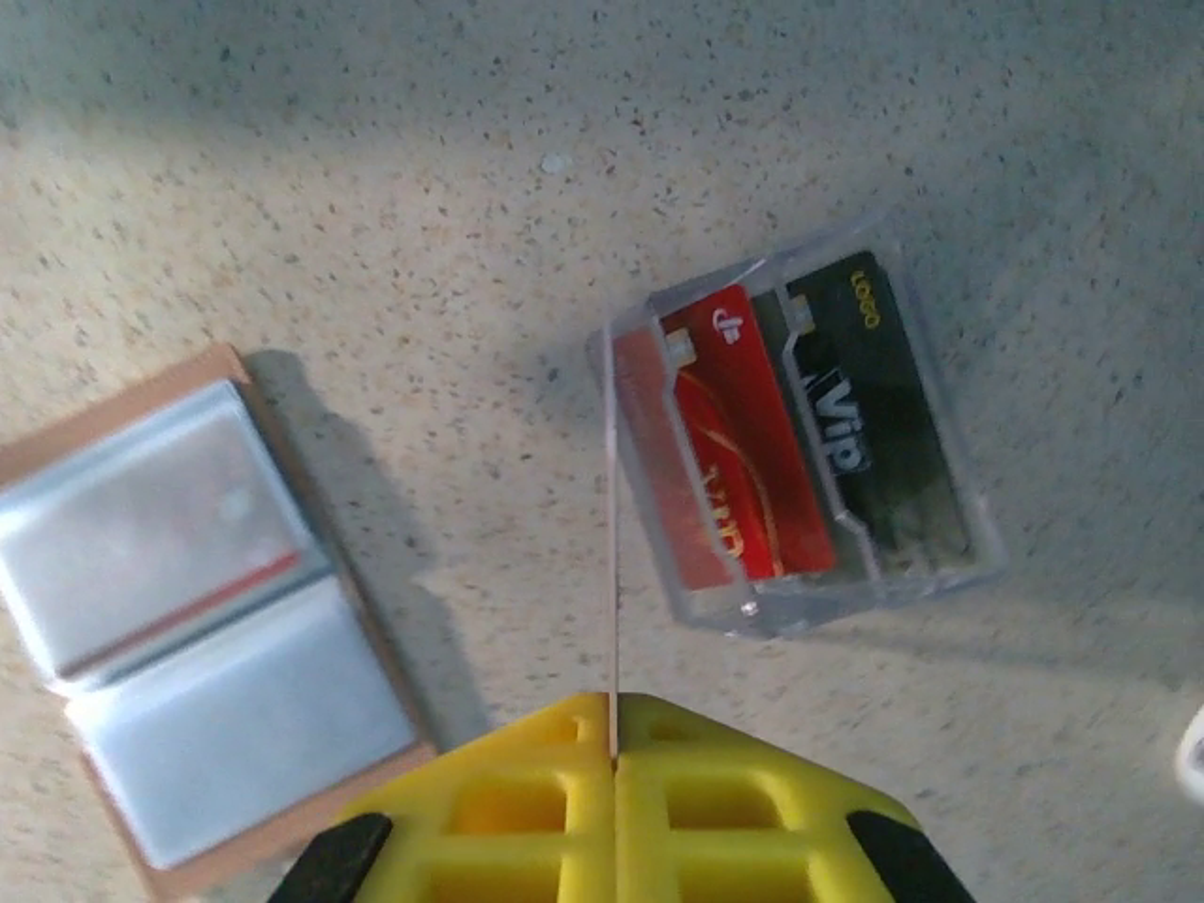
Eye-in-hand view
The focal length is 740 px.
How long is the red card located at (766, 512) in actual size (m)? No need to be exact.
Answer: Around 0.08 metres long.
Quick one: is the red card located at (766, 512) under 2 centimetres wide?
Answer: Nope
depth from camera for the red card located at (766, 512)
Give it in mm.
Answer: The red card located at (766, 512) sits about 214 millimetres away.
